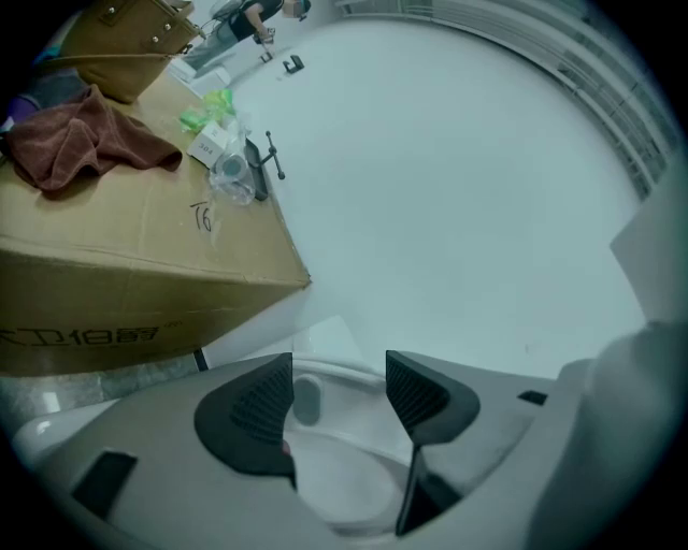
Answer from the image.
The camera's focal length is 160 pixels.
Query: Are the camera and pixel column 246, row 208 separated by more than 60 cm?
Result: No.
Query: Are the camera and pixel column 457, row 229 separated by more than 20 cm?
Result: Yes.
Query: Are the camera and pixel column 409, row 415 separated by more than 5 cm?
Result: Yes.
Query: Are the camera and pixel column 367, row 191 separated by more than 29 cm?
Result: Yes.
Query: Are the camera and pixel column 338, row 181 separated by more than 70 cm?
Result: No.
